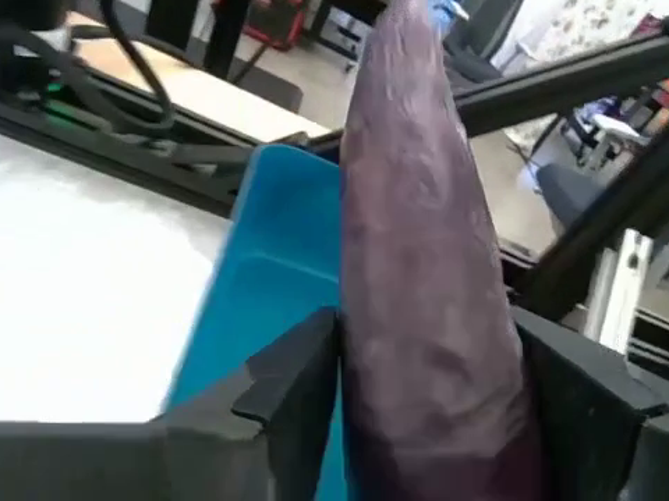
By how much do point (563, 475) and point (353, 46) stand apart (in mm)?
3754

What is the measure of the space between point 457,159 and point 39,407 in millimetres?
163

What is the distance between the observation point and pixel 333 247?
10.19 inches

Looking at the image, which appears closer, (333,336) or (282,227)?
(333,336)

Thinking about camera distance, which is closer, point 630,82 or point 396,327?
point 396,327

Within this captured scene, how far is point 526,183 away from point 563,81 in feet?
10.09

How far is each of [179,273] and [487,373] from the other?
0.18 meters

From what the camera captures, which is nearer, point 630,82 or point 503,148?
point 630,82

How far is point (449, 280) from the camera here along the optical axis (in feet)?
0.27

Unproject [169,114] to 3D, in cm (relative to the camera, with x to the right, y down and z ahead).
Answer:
(-9.7, -8.0, 27.7)

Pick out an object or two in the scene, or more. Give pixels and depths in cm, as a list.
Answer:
- dark purple eggplant [414,209]: 8.6 cm

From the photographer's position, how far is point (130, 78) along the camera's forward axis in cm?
32.5

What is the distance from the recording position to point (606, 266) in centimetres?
26.4

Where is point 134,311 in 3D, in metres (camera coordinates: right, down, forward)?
(-0.087, 0.027, 0.205)

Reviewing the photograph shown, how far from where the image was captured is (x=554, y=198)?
1.71 metres

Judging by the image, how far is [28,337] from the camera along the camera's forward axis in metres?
0.18

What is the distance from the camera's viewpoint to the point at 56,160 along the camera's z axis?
0.25 meters

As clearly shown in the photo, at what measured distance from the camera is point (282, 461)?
0.07m
